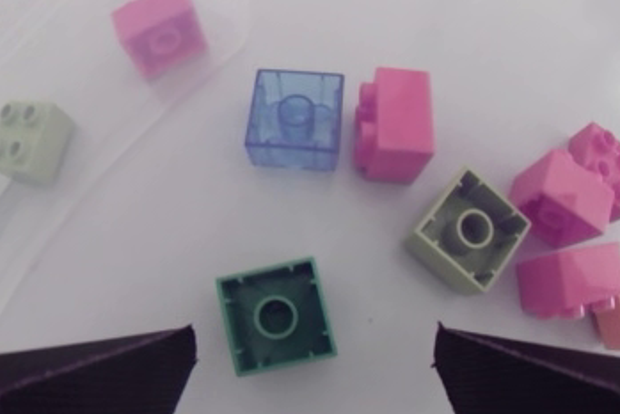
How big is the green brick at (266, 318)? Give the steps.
Actual size: about 3.1 cm
Endpoints: (227, 328), (324, 306)
Size in the image = sqrt((324 - 227)^2 + (328 - 306)^2) = 99 px
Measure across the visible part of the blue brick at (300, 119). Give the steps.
Actual size: about 3.1 cm
Endpoints: (249, 116), (339, 122)
Size in the image = sqrt((339 - 249)^2 + (122 - 116)^2) = 90 px
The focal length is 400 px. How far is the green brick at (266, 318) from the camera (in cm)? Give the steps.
Depth = focal length * actual size / size in the image = 400 * 3.1 / 99 = 12.5 cm
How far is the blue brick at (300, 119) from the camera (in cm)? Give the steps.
Depth = focal length * actual size / size in the image = 400 * 3.1 / 90 = 13.8 cm
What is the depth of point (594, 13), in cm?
17.3
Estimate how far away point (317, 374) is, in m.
0.136
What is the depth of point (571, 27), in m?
0.170
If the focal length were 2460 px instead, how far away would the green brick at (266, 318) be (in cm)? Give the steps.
Depth = focal length * actual size / size in the image = 2460 * 3.1 / 99 = 77.0 cm
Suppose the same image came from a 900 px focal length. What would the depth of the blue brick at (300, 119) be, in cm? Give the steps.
Depth = focal length * actual size / size in the image = 900 * 3.1 / 90 = 31.0 cm
